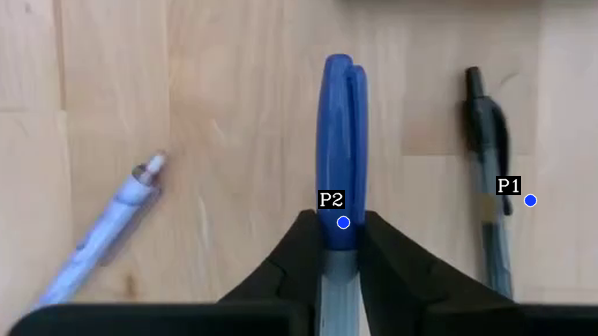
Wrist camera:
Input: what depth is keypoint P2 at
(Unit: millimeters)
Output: 97 millimetres.
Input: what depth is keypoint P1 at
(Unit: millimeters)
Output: 142 millimetres.
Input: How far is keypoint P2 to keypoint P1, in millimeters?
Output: 90 millimetres.
